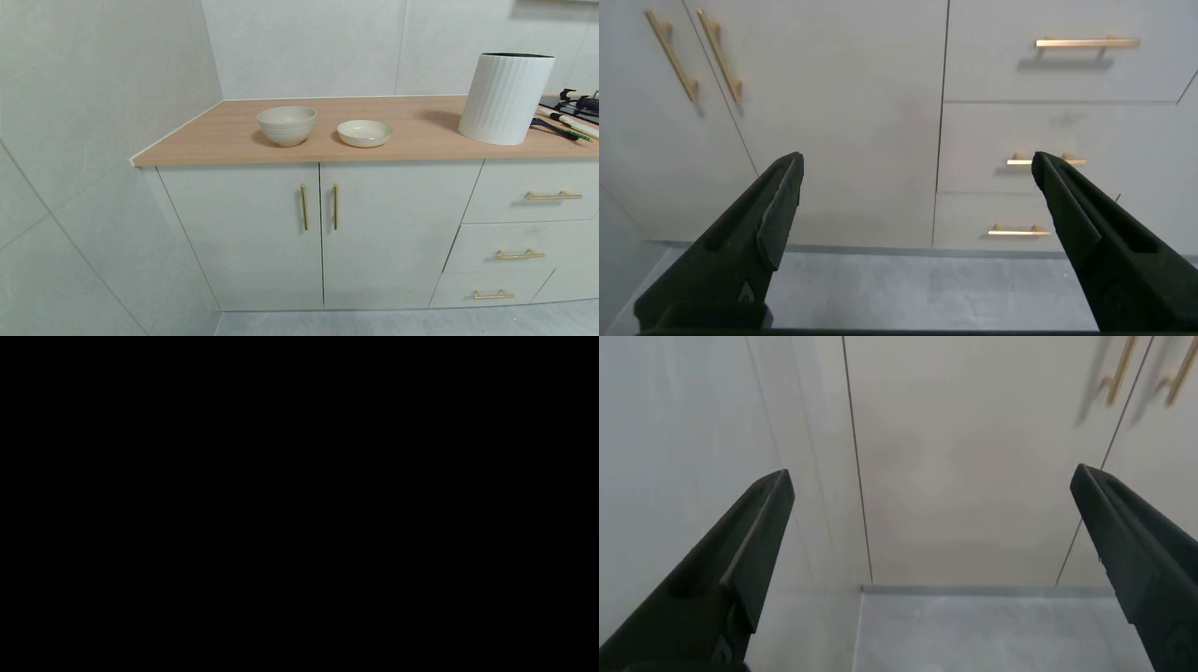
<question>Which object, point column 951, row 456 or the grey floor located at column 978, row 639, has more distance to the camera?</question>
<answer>grey floor located at column 978, row 639</answer>
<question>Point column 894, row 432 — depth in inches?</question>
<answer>21.6</answer>
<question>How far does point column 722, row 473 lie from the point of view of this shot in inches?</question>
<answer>9.6</answer>
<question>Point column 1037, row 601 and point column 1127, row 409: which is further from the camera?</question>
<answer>point column 1037, row 601</answer>
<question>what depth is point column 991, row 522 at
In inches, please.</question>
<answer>26.5</answer>
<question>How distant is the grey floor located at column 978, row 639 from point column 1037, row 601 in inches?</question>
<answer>6.9</answer>
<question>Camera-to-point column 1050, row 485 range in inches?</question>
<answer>24.3</answer>
